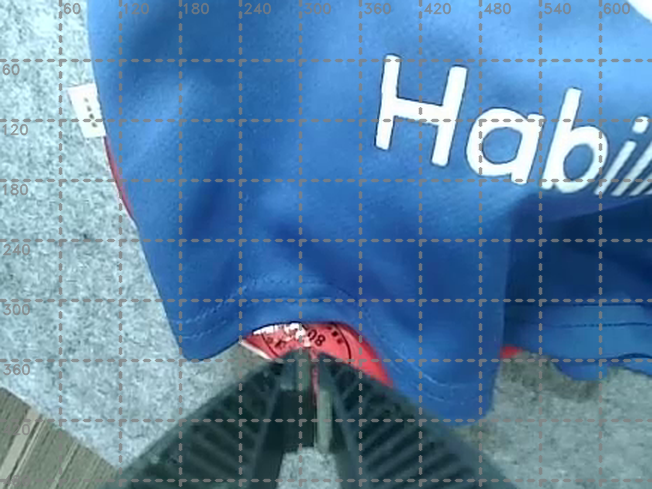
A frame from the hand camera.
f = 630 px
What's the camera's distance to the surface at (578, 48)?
0.120 meters
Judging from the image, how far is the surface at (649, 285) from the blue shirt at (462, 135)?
0.095 meters
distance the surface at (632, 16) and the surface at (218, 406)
0.105 meters
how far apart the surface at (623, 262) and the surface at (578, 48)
0.079 meters
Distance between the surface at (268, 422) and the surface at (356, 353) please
0.096 meters
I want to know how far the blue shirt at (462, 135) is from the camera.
0.126 meters
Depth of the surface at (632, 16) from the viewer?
0.120 meters
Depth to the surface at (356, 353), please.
0.202 meters
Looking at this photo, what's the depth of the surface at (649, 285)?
0.183 meters
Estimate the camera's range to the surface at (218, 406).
0.111 meters
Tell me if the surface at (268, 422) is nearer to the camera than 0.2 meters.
Yes
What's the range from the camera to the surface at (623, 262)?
0.177 meters
